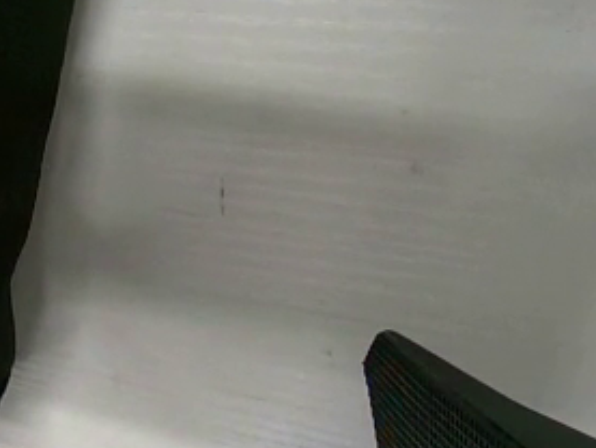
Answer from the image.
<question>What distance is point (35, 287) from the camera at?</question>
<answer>about 19.4 cm</answer>
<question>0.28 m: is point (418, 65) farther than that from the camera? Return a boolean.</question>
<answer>false</answer>
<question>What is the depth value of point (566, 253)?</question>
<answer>about 16.3 cm</answer>
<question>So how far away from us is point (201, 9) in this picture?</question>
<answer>about 14.9 cm</answer>
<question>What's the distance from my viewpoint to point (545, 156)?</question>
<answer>about 15.4 cm</answer>
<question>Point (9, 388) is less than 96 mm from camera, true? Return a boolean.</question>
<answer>false</answer>
